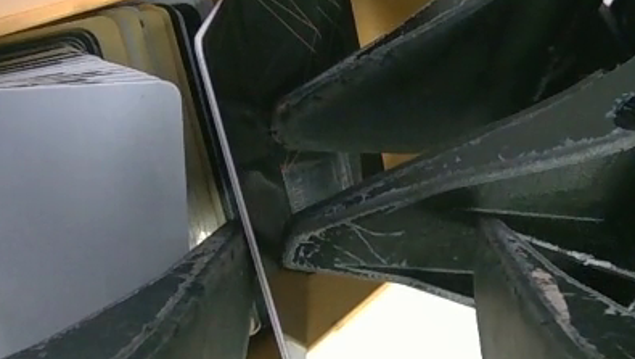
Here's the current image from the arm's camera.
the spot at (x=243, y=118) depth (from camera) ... 16.8 cm
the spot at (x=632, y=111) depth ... 12.4 cm
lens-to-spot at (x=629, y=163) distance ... 14.2 cm
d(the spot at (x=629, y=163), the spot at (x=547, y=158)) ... 2.6 cm
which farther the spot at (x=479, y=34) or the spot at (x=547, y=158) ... the spot at (x=479, y=34)
